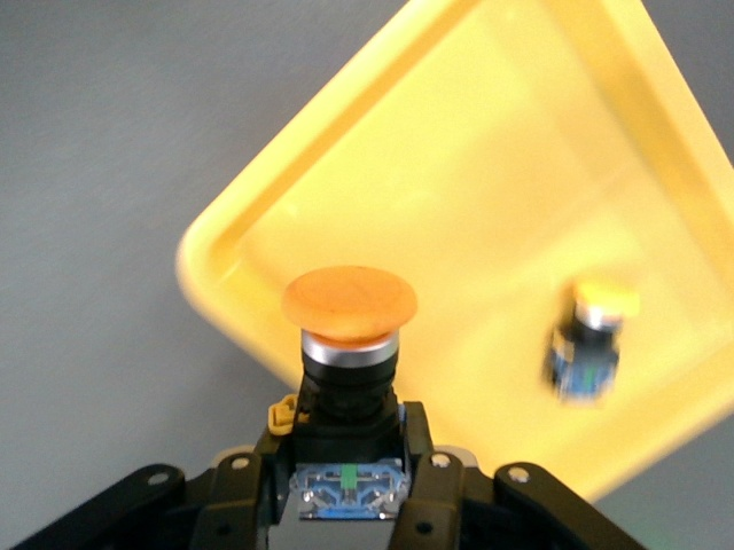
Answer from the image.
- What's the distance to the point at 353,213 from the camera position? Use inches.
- That's 10.3 inches.
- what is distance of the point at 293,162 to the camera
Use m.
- Roughly 0.227 metres.
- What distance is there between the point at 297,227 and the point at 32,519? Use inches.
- It comes to 12.4 inches.
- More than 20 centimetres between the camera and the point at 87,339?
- Yes
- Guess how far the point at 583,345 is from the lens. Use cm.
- Approximately 27.8 centimetres.
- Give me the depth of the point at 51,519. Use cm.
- Approximately 34.1 centimetres.
